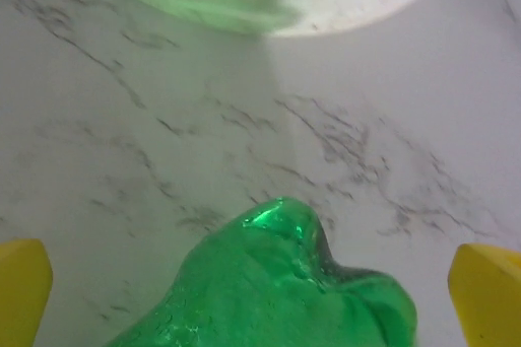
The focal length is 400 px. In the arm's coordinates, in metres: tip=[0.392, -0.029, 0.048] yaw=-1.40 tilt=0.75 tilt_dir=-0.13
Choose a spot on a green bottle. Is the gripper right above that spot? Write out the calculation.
Green bottle: pixel (261, 308)
Where the gripper would land: (249, 263)
Error right in the picture ≈ 0.001 m
Error up in the picture ≈ -0.008 m
Picture right, in the arm's axes = (cos(yaw), sin(yaw)) = (cos(-1.40), sin(-1.40)) = (0.170, -0.985)
Picture up, in the arm's axes = (-sin(yaw), cos(yaw)) = (0.985, 0.170)
Move = error right · picture right + error up · picture up = 0.001 · (0.170, -0.985) + (-0.008) · (0.985, 0.170) = (-0.008, -0.002) m
Target = tip + move = (0.392, -0.029) + (-0.008, -0.002) = (0.384, -0.031) m
Length of the move = √((-0.008)² + (-0.002)²) = 0.008 m
Lined up (within 0.02 m)? 0.008 < 0.02, so yes
